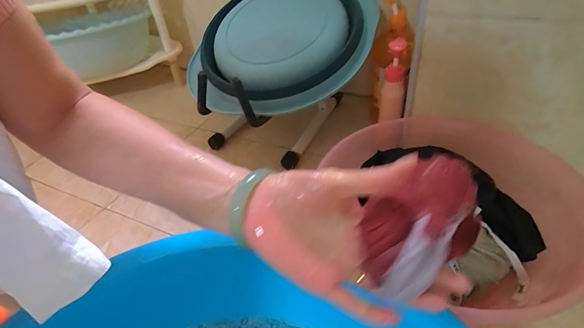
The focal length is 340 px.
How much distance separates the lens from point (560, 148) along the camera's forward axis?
0.558 metres

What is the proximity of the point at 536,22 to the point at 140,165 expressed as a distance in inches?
21.37

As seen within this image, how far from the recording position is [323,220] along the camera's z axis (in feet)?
0.831

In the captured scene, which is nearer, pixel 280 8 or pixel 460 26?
pixel 460 26

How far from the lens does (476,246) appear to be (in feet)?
1.443

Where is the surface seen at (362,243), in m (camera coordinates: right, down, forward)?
(0.055, 0.062, 0.264)

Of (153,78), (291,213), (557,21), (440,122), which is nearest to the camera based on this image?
(291,213)

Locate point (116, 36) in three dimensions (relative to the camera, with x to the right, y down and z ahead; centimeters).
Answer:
(-49.6, -36.2, 96.1)

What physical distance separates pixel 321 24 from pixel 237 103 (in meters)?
0.233

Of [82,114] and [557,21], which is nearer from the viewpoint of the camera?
[82,114]

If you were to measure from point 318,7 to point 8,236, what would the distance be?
24.87 inches

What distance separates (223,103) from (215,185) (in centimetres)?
43.1

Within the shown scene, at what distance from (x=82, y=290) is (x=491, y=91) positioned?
0.614 m

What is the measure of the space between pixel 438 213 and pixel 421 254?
0.037 m

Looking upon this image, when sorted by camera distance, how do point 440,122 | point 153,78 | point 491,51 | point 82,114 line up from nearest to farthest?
point 82,114
point 491,51
point 440,122
point 153,78

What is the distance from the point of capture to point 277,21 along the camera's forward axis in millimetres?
725

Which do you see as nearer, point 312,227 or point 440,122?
point 312,227

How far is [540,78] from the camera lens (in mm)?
517

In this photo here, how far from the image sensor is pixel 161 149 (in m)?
0.289

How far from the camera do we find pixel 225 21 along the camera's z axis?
2.371 ft

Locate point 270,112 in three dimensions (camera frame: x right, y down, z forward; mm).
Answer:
(-39, -93, 617)

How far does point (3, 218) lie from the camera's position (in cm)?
21.0

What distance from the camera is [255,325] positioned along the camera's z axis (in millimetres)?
410
